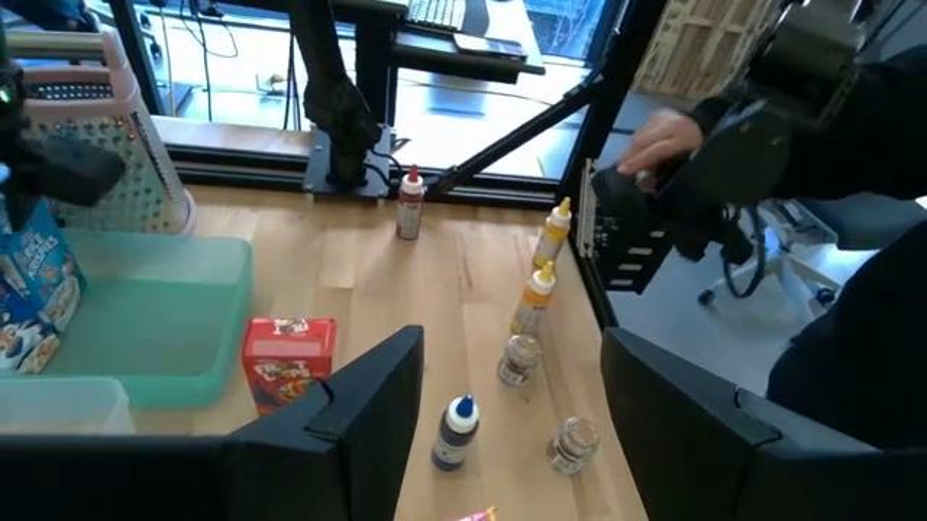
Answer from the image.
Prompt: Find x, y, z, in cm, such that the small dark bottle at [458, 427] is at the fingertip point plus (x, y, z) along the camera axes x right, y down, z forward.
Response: (-1.8, 12.2, 29.8)

